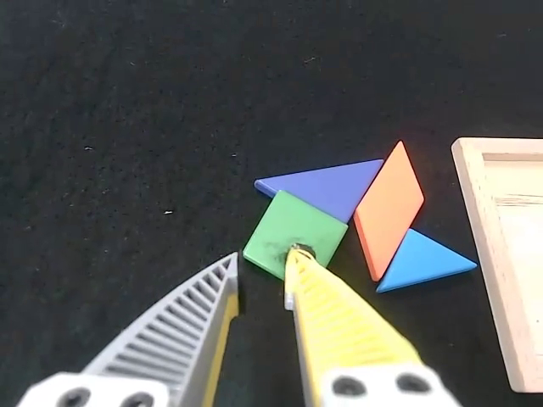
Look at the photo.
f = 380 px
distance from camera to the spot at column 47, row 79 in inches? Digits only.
8.1
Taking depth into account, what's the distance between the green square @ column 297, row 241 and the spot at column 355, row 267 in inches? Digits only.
1.2
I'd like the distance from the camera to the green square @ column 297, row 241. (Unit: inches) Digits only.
6.5
